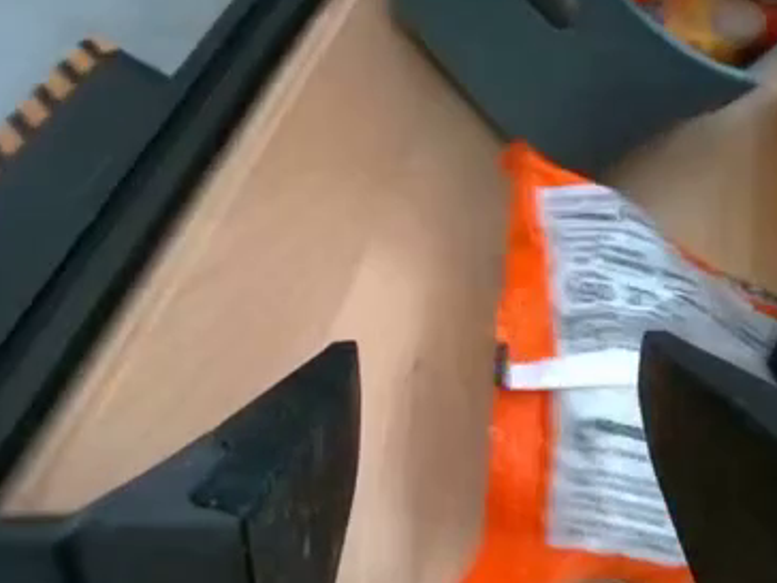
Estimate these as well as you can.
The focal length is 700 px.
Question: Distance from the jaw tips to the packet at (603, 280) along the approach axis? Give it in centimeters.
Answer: Around 8.0 centimeters.

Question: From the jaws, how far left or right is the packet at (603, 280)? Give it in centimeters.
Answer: 3.8 centimeters right.

